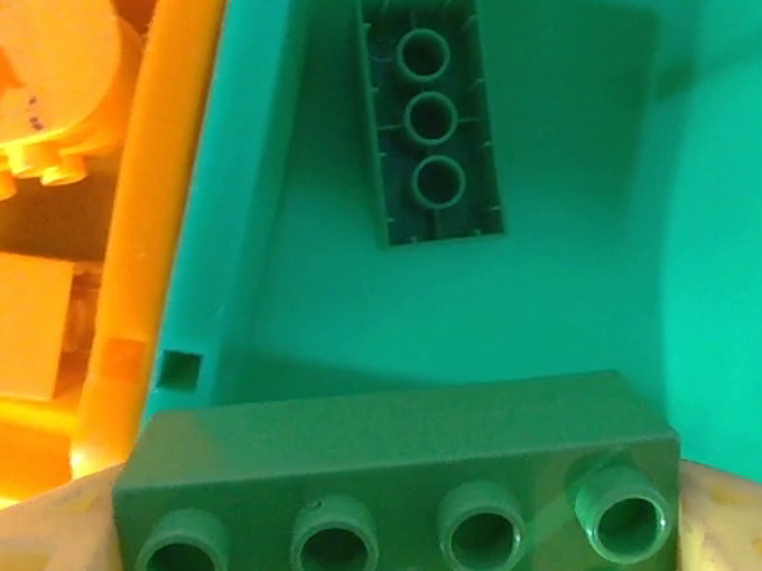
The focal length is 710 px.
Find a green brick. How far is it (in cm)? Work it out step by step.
Position in the image: (396, 486)
Edges: (116, 515), (678, 515)
Apparent size = 678 - 116 = 562 px
Physical size ≈ 5.8 cm
Depth = focal length · physical size / apparent size = 710 · 5.8 / 562 = 7.3 cm
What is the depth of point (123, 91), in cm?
14.3
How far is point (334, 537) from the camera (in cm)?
7.3
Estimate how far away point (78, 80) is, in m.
0.136
